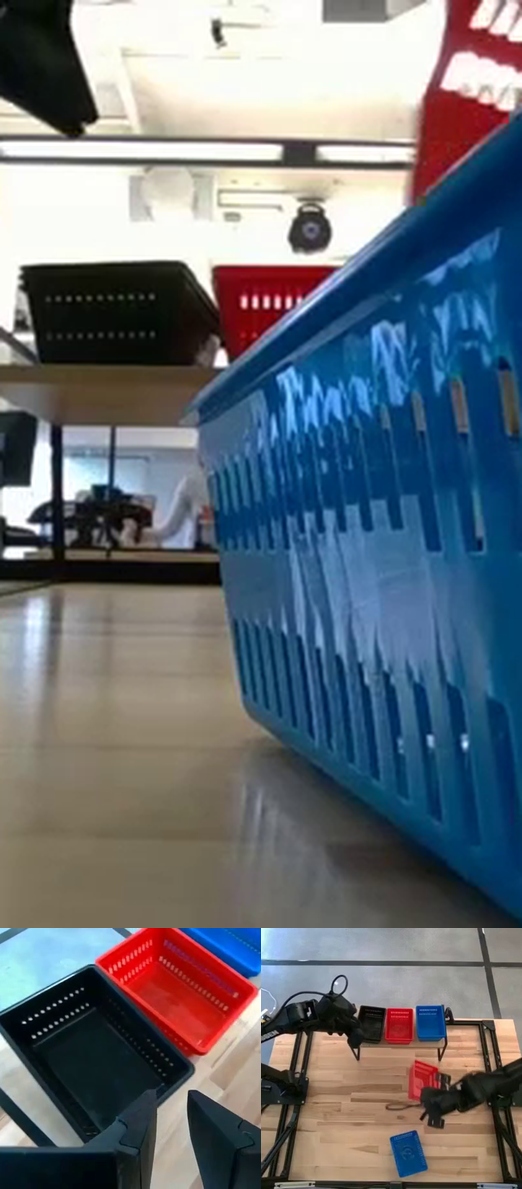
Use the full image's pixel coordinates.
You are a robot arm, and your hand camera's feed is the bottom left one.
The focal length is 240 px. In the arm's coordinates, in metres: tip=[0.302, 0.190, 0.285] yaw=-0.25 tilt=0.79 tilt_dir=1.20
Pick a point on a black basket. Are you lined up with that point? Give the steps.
Black basket: pixel (91, 1055)
Spot straight below the gripper: (138, 1149)
Gap right in the picture: about -0.064 m
Gap up in the picture: about 0.086 m
Picture right, in the arm's axes = (cos(yaw), sin(yaw)) = (cos(-0.25), sin(-0.25)) = (0.969, -0.247)
Picture up, in the arm's axes = (-sin(yaw), cos(yaw)) = (0.247, 0.969)
Move = gap right * picture right + gap up * picture up = -0.064 * (0.969, -0.247) + 0.086 * (0.247, 0.969) = (-0.041, 0.099) m
Target = tip + move = (0.302, 0.190) + (-0.041, 0.099) = (0.261, 0.289) m
Distance to move = sqrt((-0.041)^2 + 0.099^2) = 0.107 m
Lined up (within 0.02 m)? 0.107 >= 0.02, so no
